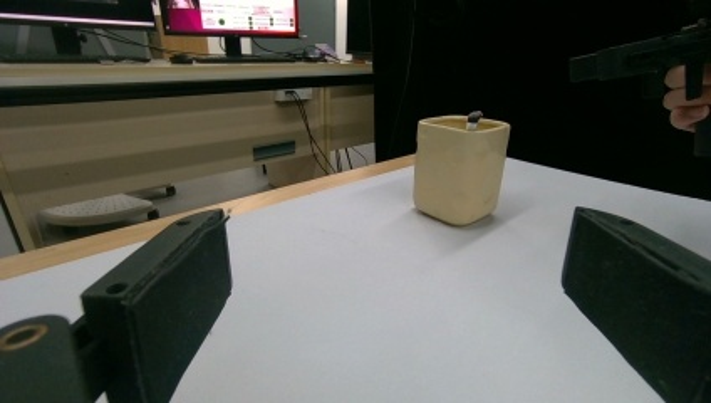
The distance from the camera to the monitor near <233, 20> is 1627mm.
The distance from the camera to the cream square cup near <460, 155> is 373mm.
The cream square cup near <460, 155> measures 97mm across.
